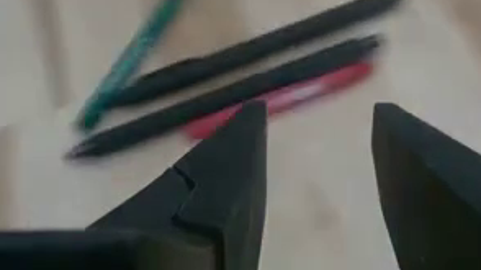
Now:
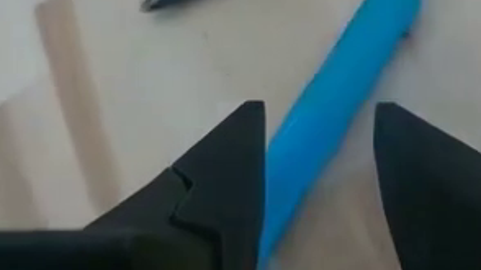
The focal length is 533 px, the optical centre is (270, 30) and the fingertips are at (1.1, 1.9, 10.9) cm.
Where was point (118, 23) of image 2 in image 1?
[44, 164]
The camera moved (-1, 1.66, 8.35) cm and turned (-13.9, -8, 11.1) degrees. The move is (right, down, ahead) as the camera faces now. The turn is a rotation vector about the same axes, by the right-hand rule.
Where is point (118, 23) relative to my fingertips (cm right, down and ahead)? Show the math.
Same point in image 1: (44, 164)
Lens distortion: small
With the camera's turn undone = (44, 164) rotated by (13.9, 8, -11.1) degrees = (149, 60)
Parallax in y = 60 - 23 = 37 px
Pixels from centre = 60 - 30 = 30 px
Depth = (focal length × move down - pixels from centre × move ahead) / parallax = (533 × 1.66 - 30 × 8.35) / 37 = (884.78 - 250.5) / 37 = 634.28 / 37 = 17.1 cm
Right of the camera = (x - centre x) × depth / focal length = (118 - 270) × 17.1 / 533 = -4.9 cm
Down from the camera = (y - centre y) × depth / focal length = (23 - 30) × 17.1 / 533 = -0.2 cm
From the fingertips = (right, down, depth) - fingertips = (-4.9, -0.2, 17.1) - (1.1, 1.9, 10.9) = (-6.0, -2.1, 6.2) cm
If I closed now, would that point be between the fingertips? no
